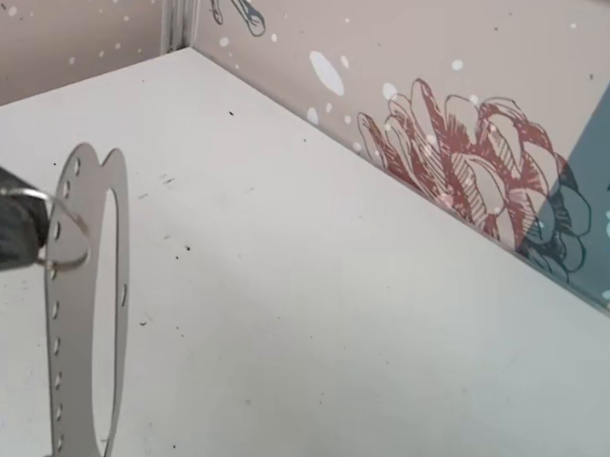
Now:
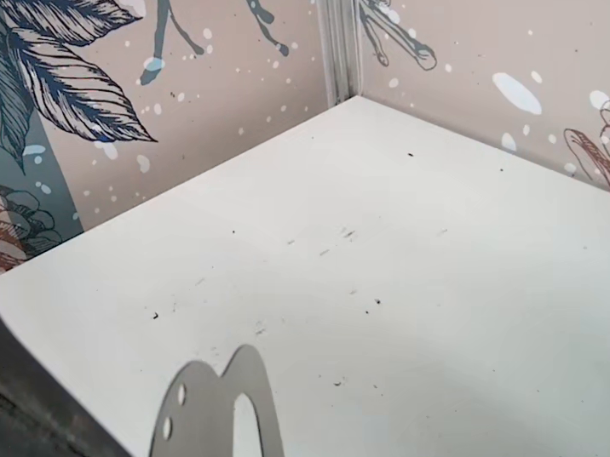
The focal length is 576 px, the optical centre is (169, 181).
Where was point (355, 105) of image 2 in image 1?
[186, 57]
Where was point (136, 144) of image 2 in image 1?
out of view
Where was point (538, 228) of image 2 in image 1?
[327, 196]
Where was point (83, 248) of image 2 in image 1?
out of view
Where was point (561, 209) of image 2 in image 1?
[347, 182]
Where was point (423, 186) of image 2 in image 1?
[239, 145]
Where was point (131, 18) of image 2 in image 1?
out of view
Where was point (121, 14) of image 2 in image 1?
out of view
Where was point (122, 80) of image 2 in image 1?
out of view
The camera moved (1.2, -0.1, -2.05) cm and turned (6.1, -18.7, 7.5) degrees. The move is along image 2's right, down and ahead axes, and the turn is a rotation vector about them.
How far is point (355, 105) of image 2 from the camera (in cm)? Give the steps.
Match in image 1: (186, 57)
Lens distortion: small, but non-square pixels can throw off triangulation
Depth: about 83.8 cm
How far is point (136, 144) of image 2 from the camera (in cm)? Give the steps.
Match in image 1: out of view, so can't triangulate
Depth: about 81.7 cm
